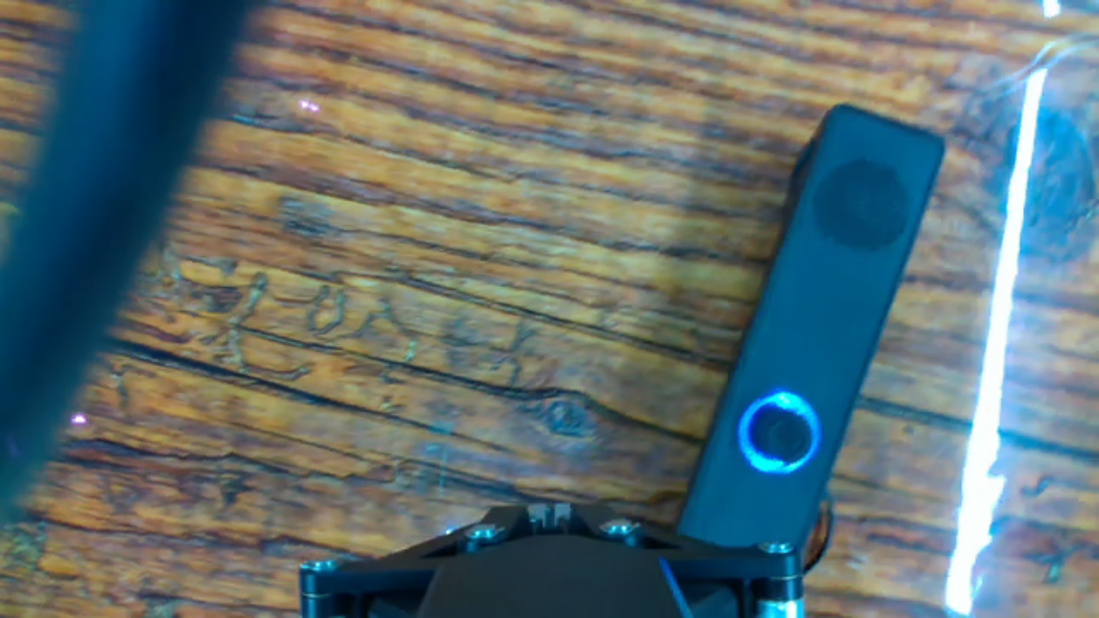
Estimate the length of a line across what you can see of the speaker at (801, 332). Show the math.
Actual size: about 5.8 cm
Edge pixels: (755, 316), (872, 356)
Apparent size = sqrt((872 - 755)^2 + (356 - 316)^2) = 124 px
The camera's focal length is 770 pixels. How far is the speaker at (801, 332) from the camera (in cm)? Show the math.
Depth = focal length * actual size / apparent size = 770 * 5.8 / 124 = 36.0 cm
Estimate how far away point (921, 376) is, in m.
0.435
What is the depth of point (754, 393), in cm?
37.2
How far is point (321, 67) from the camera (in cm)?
41.1
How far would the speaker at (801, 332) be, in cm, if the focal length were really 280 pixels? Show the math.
Depth = focal length * actual size / apparent size = 280 * 5.8 / 124 = 13.1 cm
